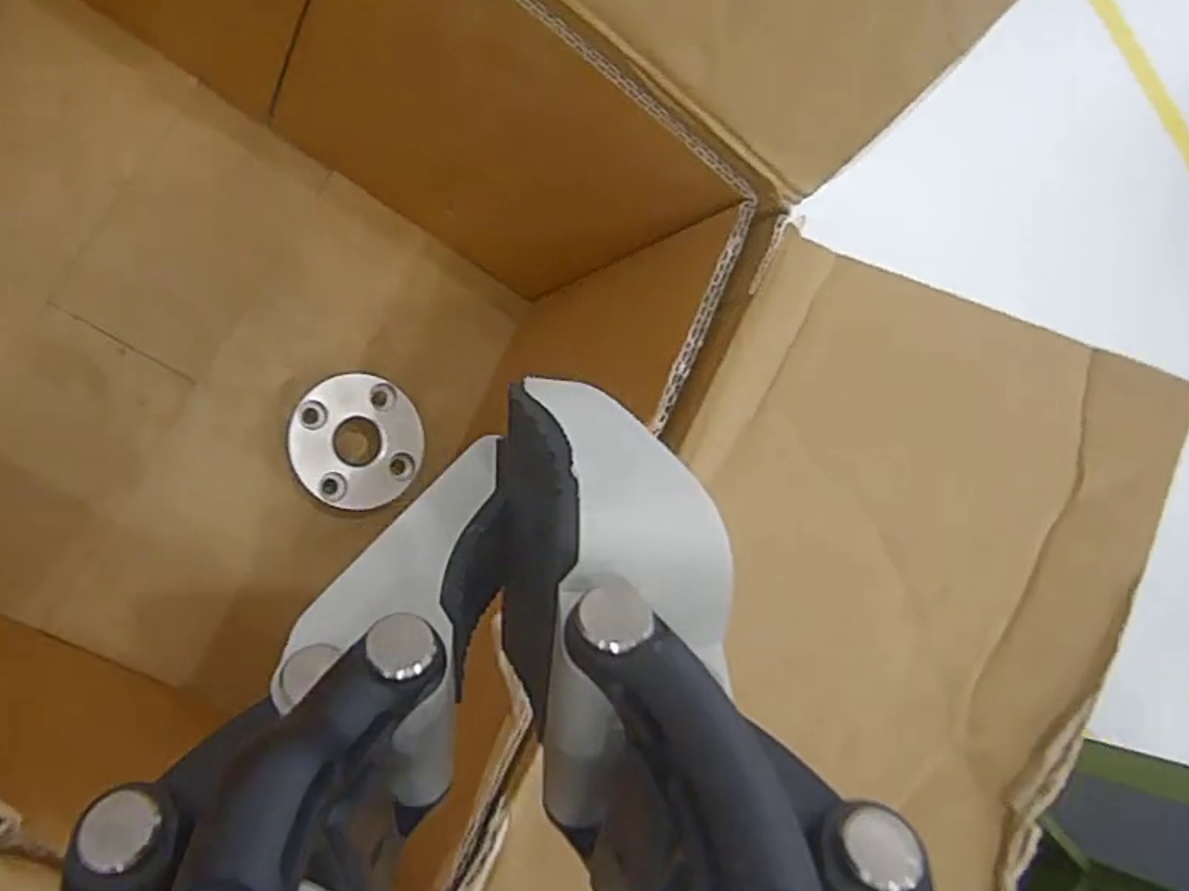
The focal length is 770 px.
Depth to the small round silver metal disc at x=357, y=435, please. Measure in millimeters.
I'd estimate 336 mm.
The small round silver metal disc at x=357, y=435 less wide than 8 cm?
yes
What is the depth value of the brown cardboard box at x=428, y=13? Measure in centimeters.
The depth is 22.0 cm.
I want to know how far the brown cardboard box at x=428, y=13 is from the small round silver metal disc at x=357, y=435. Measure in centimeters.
~17.3 cm
